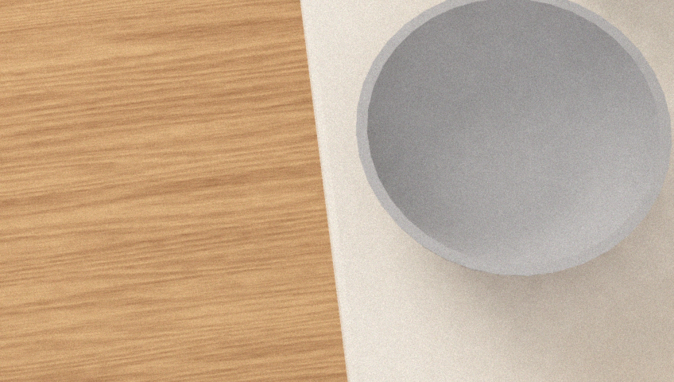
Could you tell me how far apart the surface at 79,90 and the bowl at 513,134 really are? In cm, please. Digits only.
74.7
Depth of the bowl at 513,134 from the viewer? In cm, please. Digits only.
37.9
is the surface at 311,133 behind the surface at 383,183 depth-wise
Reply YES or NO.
YES
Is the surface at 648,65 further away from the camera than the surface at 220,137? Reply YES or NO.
NO
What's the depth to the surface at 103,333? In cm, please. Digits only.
100.1
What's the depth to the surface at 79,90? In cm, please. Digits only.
107.8
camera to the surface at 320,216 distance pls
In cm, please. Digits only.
103.4
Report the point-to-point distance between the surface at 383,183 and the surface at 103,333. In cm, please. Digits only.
68.0
